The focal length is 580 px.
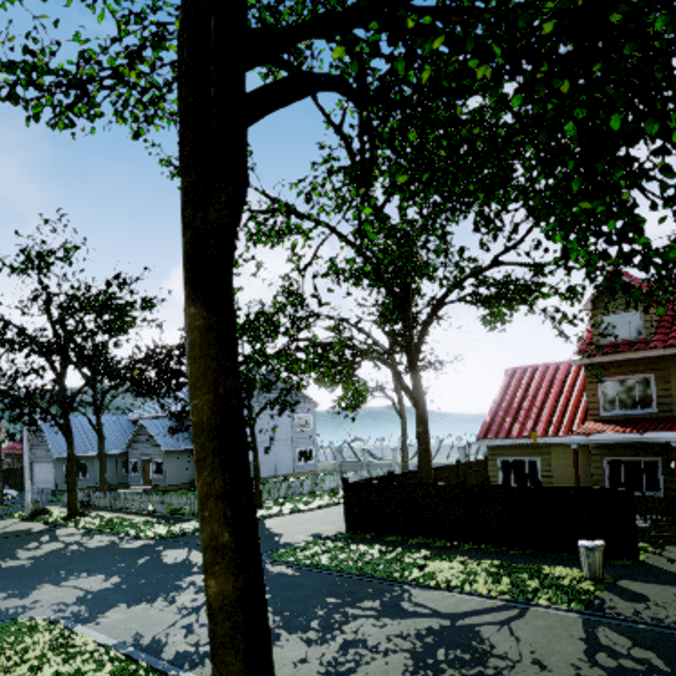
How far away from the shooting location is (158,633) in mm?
12860

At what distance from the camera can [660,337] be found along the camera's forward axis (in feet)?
65.6

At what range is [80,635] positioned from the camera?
42.6 ft

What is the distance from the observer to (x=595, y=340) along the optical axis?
71.0 feet

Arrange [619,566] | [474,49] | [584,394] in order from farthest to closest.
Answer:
1. [584,394]
2. [619,566]
3. [474,49]

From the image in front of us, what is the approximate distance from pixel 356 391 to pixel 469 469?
467 inches

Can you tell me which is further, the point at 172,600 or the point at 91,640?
the point at 172,600

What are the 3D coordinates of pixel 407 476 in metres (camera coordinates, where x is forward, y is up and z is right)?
(26.35, -6.61, 3.30)

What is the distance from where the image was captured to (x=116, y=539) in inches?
1025

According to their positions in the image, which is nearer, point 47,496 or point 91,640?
point 91,640

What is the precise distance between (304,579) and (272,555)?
3.86 metres

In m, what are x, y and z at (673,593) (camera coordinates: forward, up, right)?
(12.51, -6.04, 7.87)

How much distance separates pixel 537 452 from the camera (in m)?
23.7

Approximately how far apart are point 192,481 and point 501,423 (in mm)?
30299

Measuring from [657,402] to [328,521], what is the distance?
1528cm

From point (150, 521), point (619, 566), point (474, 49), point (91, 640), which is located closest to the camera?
point (474, 49)

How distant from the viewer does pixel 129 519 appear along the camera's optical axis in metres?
31.6

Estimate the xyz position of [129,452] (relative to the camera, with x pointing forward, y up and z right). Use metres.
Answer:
(49.94, -10.19, -17.78)

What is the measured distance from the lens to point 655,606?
1190cm

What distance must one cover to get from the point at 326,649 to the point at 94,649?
5.00m

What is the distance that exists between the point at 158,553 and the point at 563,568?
49.4 ft

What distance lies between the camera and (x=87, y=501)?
38.9 m

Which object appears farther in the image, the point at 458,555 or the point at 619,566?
the point at 458,555
